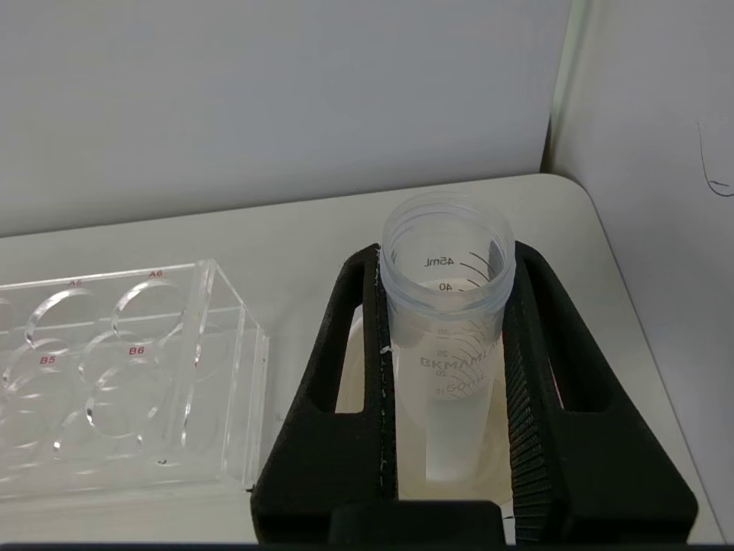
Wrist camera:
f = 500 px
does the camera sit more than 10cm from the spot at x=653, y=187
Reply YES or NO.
YES
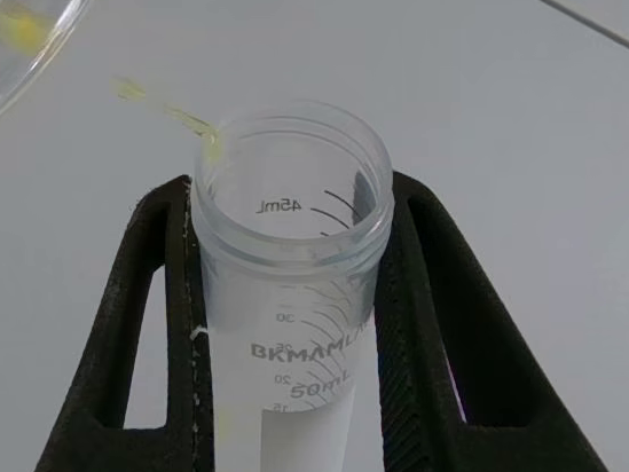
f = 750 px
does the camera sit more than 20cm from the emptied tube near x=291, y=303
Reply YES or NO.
NO
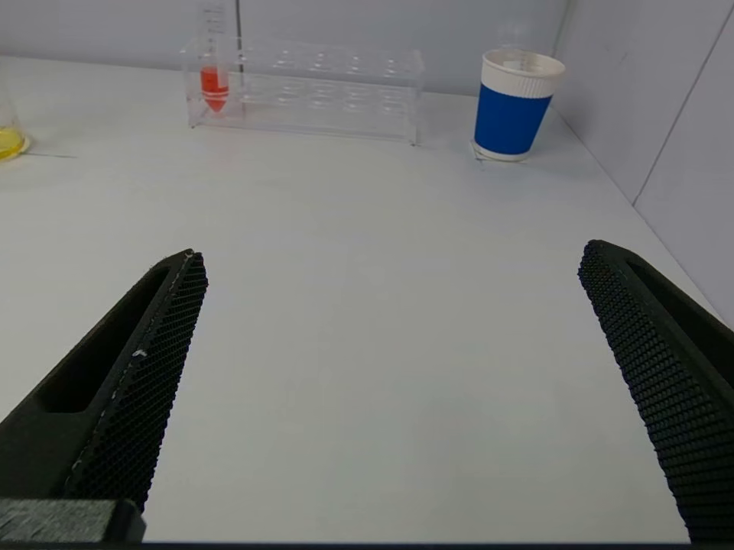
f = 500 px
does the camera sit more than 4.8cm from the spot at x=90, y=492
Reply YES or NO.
YES
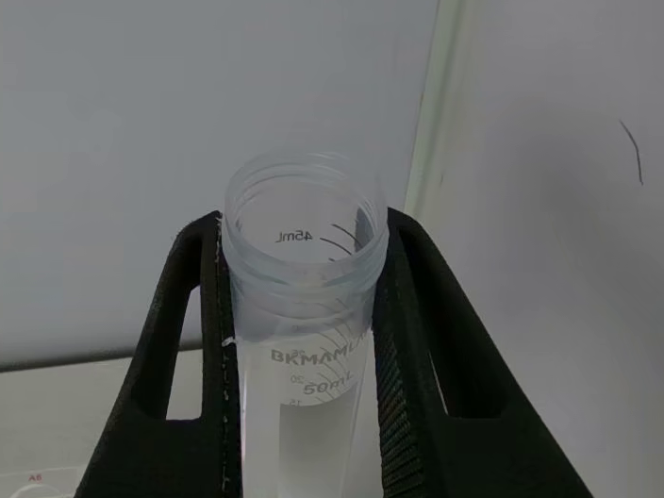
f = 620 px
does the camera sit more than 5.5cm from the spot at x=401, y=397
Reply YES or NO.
YES
